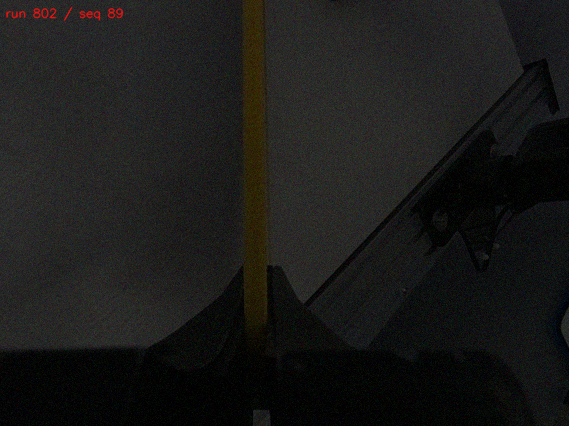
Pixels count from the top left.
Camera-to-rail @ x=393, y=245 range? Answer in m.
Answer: 0.460 meters
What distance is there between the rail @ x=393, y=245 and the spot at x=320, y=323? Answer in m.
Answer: 0.389 meters
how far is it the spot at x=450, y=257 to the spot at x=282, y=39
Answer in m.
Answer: 0.340 meters
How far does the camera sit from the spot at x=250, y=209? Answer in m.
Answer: 0.103 meters
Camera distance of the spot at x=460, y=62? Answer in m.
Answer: 0.552 meters
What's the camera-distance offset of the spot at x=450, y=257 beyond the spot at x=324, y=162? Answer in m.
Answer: 0.108 meters
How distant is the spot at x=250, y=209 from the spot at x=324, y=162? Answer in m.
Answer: 0.316 meters
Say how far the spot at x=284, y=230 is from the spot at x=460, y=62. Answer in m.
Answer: 0.373 meters
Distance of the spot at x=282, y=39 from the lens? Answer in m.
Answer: 0.390 meters
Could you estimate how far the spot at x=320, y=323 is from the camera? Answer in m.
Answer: 0.089 meters
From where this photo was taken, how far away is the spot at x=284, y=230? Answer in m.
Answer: 0.378 meters
